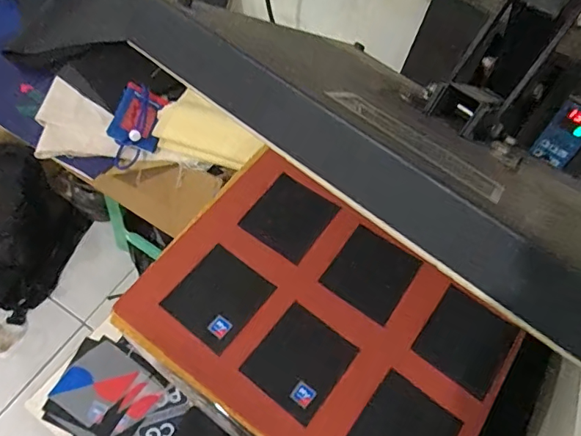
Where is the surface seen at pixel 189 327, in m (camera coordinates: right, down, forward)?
(-0.109, 0.117, 0.524)

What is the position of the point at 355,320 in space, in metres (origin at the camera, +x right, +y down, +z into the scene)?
(0.073, 0.114, 0.544)

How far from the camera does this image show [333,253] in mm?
579

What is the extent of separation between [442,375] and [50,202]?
45.34 inches

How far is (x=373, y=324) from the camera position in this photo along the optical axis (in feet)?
1.782

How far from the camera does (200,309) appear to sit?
1.754 ft

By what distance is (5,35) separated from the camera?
3.095 ft

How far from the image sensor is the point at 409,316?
1.797ft

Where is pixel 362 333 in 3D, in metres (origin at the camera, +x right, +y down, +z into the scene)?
(0.079, 0.127, 0.535)

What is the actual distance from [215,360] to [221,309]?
0.055 metres

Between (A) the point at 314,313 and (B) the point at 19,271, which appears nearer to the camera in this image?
(A) the point at 314,313

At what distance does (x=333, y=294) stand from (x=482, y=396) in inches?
7.41

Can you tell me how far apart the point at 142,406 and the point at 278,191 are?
32.1 cm

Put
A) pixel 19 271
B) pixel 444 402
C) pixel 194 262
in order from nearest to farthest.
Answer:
pixel 444 402 < pixel 194 262 < pixel 19 271

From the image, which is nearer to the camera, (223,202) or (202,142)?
(223,202)

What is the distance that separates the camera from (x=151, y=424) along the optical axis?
23.93 inches

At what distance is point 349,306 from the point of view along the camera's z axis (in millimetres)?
554

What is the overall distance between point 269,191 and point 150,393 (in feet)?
0.985

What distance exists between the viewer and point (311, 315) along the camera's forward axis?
54.3cm

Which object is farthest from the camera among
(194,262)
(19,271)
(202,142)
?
(19,271)

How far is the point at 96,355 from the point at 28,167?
2.732ft

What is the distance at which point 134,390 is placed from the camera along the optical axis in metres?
0.622
